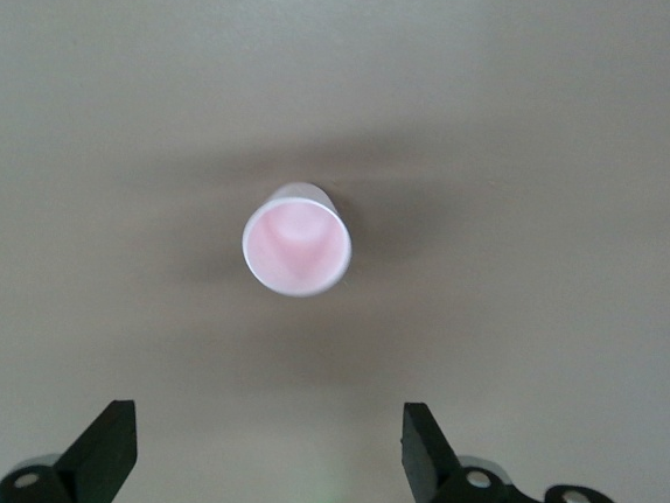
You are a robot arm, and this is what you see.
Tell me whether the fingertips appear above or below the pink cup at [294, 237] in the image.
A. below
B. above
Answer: A. below
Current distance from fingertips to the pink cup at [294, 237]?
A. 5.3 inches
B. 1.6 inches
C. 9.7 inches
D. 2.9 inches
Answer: C. 9.7 inches
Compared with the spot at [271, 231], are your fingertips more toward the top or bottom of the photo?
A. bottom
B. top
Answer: A. bottom
